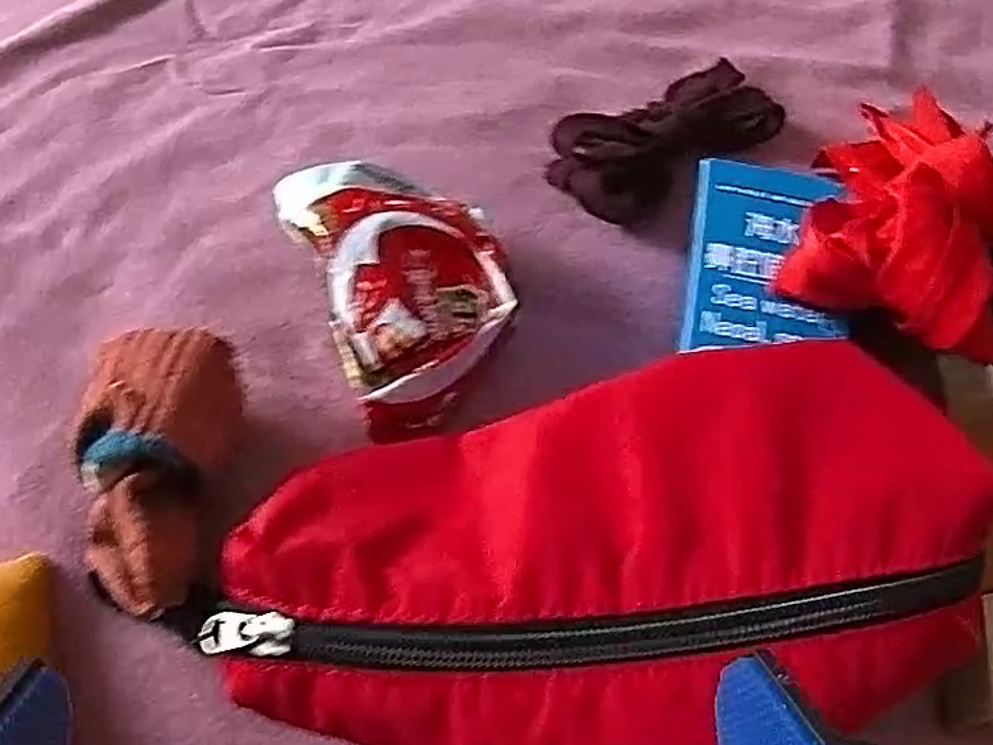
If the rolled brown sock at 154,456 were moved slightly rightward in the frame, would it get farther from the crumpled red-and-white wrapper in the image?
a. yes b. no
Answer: b.
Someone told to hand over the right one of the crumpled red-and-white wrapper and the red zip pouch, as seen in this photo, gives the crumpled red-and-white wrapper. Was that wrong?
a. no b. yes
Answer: b.
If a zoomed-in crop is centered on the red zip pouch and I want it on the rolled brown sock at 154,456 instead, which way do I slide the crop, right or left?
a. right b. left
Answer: b.
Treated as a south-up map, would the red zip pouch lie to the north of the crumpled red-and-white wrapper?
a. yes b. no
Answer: a.
